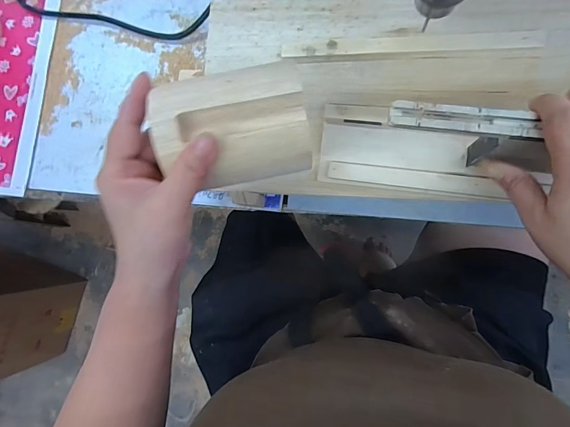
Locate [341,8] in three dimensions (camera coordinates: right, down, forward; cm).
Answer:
(5.8, -21.2, 34.8)

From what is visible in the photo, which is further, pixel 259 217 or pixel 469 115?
pixel 259 217

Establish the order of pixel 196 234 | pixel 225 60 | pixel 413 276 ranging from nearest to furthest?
1. pixel 225 60
2. pixel 413 276
3. pixel 196 234

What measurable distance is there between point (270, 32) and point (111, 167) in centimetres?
23.6

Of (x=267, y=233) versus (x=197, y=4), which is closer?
(x=197, y=4)

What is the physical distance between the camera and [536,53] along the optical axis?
310mm

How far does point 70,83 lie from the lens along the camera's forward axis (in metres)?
0.421

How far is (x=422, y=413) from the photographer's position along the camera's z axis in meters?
0.182

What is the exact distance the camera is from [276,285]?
0.439 metres

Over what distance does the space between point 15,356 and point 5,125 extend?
2.516ft

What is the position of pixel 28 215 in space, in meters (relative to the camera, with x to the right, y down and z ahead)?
(-0.733, 0.004, 0.962)

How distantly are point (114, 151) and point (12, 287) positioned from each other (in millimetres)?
1062

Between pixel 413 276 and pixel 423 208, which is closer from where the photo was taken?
pixel 423 208

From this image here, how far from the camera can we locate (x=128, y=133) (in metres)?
0.221

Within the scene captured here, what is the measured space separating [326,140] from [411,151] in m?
0.082

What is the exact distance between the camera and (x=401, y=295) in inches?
15.62

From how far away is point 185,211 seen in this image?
0.700ft

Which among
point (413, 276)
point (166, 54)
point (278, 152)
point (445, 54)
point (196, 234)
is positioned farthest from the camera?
point (196, 234)

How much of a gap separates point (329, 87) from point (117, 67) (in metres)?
0.268

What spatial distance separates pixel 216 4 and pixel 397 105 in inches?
10.03

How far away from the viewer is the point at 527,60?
31.1 cm

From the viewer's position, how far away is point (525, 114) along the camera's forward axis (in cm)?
22.5

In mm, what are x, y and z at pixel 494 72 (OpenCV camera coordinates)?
(197, -132, 316)
